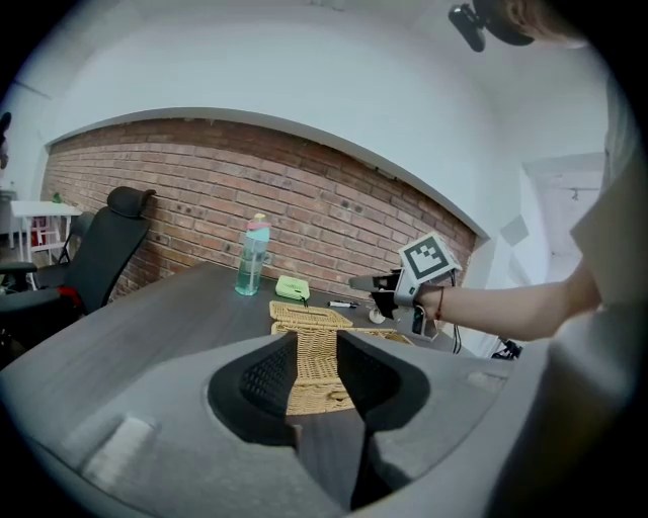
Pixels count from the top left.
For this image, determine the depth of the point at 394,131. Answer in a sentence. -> The distance from the camera to the point at 394,131 is 0.558 m.
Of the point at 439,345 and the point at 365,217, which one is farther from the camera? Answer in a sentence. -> As for the point at 365,217 and the point at 439,345, the farther away is the point at 365,217.
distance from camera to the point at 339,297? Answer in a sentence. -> The point at 339,297 sits 0.758 m from the camera.
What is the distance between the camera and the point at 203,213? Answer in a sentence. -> By my estimate, the point at 203,213 is 0.607 m from the camera.
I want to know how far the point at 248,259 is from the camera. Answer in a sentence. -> The distance from the camera to the point at 248,259 is 0.473 m.
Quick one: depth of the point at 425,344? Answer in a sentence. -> Relative to the camera, the point at 425,344 sits at a depth of 0.481 m.
